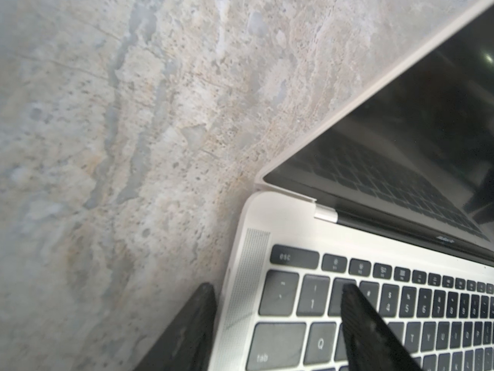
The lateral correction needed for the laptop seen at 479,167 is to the right.
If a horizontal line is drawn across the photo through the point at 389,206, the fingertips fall below it.
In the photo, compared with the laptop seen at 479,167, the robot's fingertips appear lower.
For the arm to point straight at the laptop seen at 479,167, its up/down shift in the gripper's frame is 1.6 in up.
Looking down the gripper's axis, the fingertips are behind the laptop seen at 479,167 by 0.7 in.
